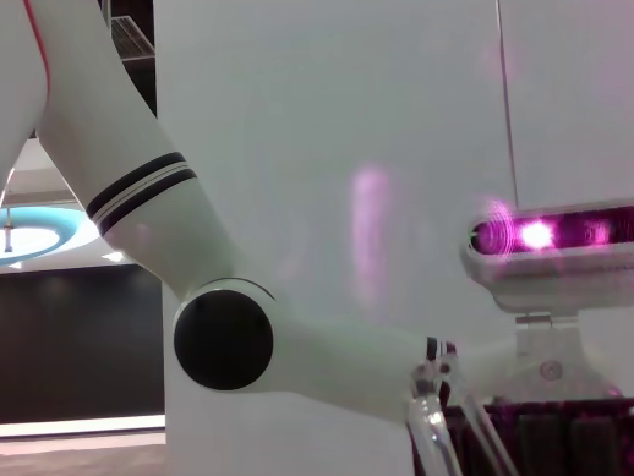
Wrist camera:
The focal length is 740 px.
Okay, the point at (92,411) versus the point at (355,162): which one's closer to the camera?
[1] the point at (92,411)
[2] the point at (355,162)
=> [2] the point at (355,162)
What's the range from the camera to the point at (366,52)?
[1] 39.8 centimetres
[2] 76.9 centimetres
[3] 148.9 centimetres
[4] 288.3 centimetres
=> [2] 76.9 centimetres
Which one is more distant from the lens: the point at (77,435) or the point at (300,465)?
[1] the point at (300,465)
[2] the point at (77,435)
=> [2] the point at (77,435)
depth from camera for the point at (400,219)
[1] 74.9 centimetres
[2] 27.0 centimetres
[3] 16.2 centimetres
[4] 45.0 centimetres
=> [1] 74.9 centimetres
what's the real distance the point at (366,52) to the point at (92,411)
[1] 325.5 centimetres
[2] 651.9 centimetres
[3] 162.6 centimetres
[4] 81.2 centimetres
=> [1] 325.5 centimetres
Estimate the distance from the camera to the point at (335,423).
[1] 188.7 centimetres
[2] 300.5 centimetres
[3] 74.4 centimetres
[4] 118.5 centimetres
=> [3] 74.4 centimetres
